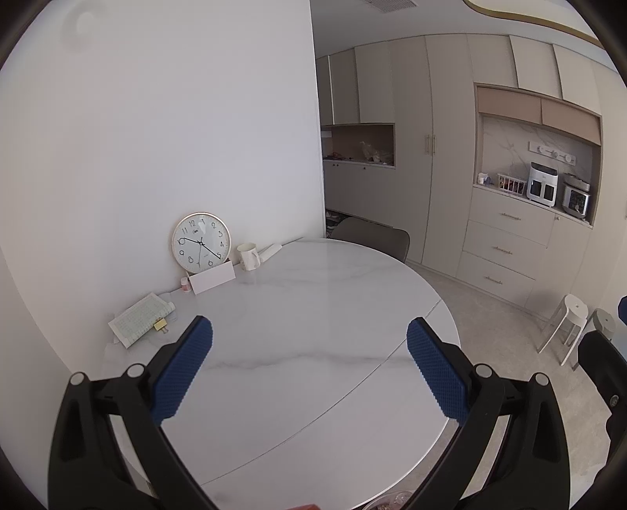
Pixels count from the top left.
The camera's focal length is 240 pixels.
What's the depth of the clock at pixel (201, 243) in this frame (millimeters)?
Estimated at 940 millimeters.
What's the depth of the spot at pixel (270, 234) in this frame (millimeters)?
Estimated at 1212 millimeters.
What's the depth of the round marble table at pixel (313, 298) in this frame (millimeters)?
Estimated at 864 millimeters.
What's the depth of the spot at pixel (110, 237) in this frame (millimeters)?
Estimated at 700 millimeters.
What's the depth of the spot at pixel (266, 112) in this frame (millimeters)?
Estimated at 974 millimeters.
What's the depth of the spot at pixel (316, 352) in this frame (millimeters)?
Estimated at 641 millimeters.
